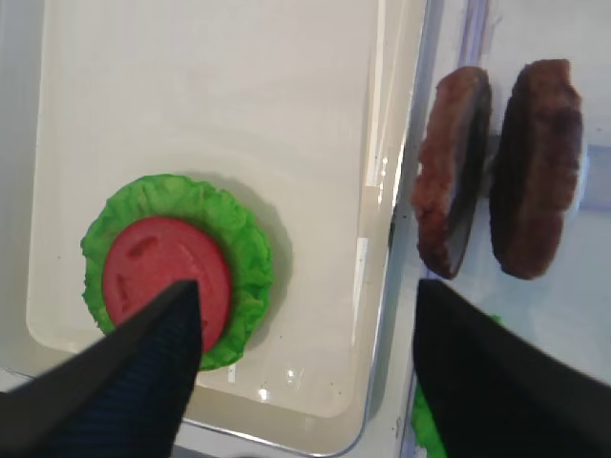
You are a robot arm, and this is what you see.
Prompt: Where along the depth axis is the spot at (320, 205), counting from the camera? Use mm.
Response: Approximately 273 mm.

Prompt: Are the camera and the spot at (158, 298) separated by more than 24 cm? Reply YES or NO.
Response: NO.

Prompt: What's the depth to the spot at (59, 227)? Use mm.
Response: Approximately 318 mm.

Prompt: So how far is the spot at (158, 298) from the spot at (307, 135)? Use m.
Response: Approximately 0.179 m.

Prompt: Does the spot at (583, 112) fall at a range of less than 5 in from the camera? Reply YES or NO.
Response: NO.

